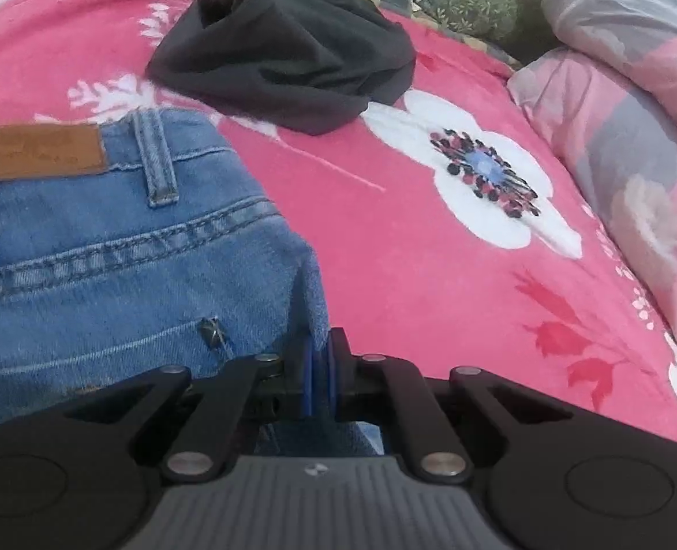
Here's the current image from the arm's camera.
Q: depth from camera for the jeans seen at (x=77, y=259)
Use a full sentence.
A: The jeans seen at (x=77, y=259) appears at a camera distance of 13.2 cm.
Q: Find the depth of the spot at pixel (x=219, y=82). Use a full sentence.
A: The spot at pixel (x=219, y=82) is at a depth of 25.9 cm.
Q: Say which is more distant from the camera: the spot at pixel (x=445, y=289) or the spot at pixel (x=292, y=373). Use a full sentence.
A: Of the two, the spot at pixel (x=445, y=289) and the spot at pixel (x=292, y=373), the farther is the spot at pixel (x=445, y=289).
